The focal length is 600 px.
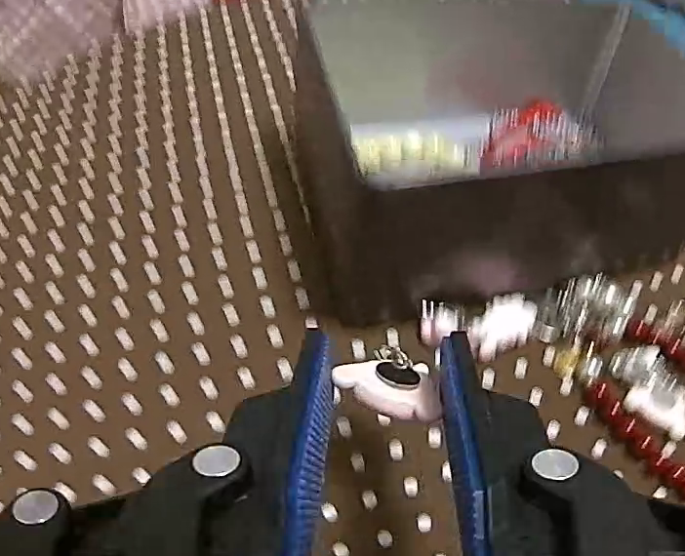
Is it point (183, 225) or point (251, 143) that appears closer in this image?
point (183, 225)

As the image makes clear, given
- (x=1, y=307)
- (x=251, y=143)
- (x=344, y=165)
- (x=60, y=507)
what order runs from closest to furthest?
(x=60, y=507) → (x=344, y=165) → (x=1, y=307) → (x=251, y=143)

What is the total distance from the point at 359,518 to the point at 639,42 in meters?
0.21

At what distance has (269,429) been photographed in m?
0.10

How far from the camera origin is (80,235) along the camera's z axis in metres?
0.20

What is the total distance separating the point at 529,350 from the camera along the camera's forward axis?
19.1cm

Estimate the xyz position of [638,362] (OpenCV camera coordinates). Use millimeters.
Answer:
(97, 30, 182)

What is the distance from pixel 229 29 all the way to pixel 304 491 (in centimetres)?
27.1

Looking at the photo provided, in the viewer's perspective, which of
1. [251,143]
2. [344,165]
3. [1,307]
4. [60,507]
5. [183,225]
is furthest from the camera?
[251,143]

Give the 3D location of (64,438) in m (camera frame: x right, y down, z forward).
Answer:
(-0.081, 0.049, 0.160)

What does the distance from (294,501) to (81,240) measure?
0.516 ft

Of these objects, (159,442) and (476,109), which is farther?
(476,109)

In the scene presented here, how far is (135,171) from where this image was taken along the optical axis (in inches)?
8.92

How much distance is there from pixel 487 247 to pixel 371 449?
67 millimetres

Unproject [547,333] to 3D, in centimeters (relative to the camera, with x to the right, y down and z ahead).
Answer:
(6.8, 2.0, 19.4)

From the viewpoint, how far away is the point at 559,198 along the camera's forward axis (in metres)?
0.16

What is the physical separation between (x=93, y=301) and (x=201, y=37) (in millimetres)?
165

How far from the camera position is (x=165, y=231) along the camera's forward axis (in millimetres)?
210

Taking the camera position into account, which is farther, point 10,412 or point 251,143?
point 251,143

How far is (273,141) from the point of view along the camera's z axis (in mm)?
243

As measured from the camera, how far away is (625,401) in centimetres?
17.5

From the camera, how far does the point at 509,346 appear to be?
191 mm

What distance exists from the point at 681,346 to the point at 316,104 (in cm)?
14.9
